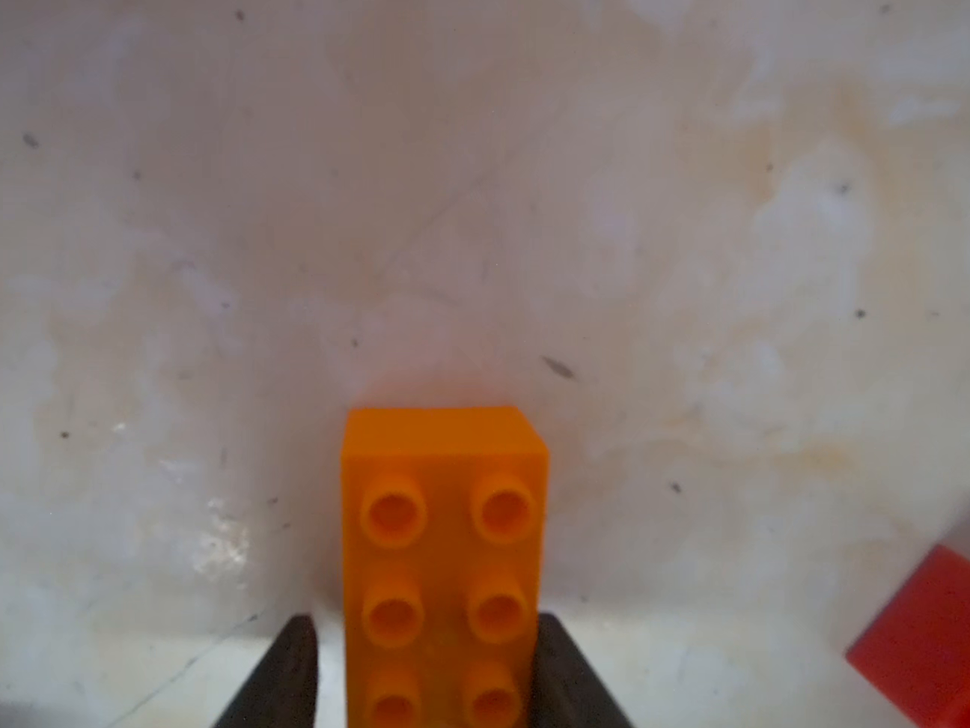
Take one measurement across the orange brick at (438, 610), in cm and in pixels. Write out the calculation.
Real size ≈ 2.9 cm
Edge pixels: (345, 612), (536, 609)
Size in pixels = √((536 - 345)² + (612 - 609)²) = 191 px
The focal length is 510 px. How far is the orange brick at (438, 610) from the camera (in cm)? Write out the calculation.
Depth = focal length × real size / size in pixels = 510 × 2.9 / 191 = 7.7 cm
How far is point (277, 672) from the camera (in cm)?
7.8
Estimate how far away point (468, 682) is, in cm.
7.9
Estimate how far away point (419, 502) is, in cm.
7.3
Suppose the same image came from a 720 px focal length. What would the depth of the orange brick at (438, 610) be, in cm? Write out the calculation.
Depth = focal length × real size / size in pixels = 720 × 2.9 / 191 = 10.9 cm
